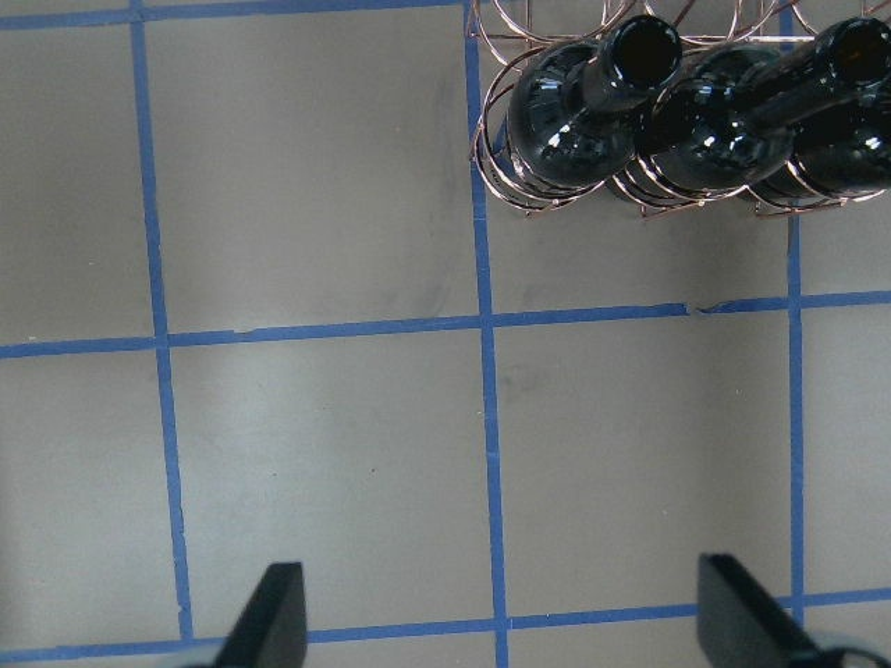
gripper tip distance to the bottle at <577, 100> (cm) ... 21.1
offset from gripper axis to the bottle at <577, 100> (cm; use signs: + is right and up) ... (4.5, 15.0)
